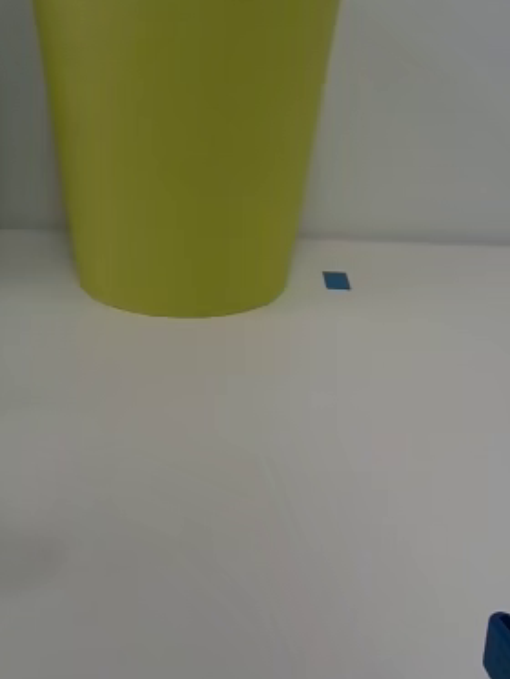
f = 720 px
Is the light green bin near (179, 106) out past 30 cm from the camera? Yes
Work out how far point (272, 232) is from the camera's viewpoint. 49 cm
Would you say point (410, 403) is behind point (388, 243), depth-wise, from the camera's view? No
